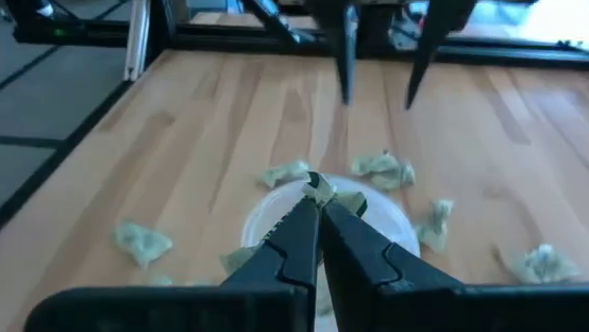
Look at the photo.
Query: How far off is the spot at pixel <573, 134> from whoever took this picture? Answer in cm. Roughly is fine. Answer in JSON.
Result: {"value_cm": 43}
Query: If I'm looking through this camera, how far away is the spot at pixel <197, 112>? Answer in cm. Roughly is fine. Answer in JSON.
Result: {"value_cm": 46}
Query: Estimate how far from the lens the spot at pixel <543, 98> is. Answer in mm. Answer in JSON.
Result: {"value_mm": 490}
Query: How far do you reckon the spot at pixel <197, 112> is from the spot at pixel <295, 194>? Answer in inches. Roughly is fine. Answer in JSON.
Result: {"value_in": 11}
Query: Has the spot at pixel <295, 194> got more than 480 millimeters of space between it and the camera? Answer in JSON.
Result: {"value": false}
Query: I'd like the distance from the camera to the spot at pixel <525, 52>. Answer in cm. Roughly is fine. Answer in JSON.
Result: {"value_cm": 56}
